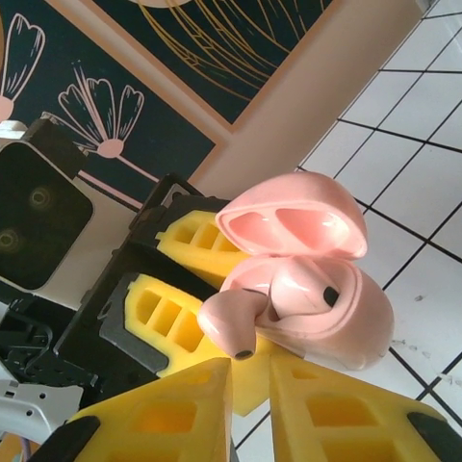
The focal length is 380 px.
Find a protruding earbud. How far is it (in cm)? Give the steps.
Pixel: (233, 326)
Opposite edges: (221, 348), (240, 289)
Size in the image = sqrt((240 - 221)**2 + (348 - 289)**2) = 62 px
Actual size ~ 1.5 cm
Distance from the camera = focal length * actual size / size in the image = 380 * 1.5 / 62 = 9.2 cm
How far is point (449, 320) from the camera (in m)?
0.32
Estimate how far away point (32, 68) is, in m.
0.55
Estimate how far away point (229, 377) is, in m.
0.08
